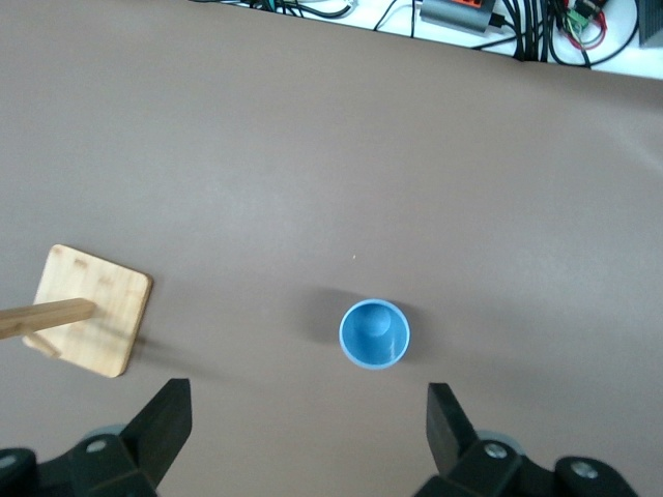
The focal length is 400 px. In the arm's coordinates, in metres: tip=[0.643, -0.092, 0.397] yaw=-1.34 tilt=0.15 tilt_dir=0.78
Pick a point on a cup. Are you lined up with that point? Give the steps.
Cup: pixel (374, 331)
Where the gripper would land: (348, 313)
Error right in the image ~ 0.032 m
Error up in the image ~ -0.032 m
Image right, in the arm's axes = (cos(yaw), sin(yaw)) = (cos(-1.34), sin(-1.34)) = (0.229, -0.973)
Image up, in the arm's axes = (-sin(yaw), cos(yaw)) = (0.973, 0.229)
Move = error right * image right + error up * image up = 0.032 * (0.229, -0.973) + (-0.032) * (0.973, 0.229) = (-0.024, -0.038) m
Target = tip + move = (0.643, -0.092) + (-0.024, -0.038) = (0.619, -0.130) m
Distance to move = sqrt((-0.024)**2 + (-0.038)**2) = 0.045 m
Lined up (within 0.02 m)? 0.045 >= 0.02, so no
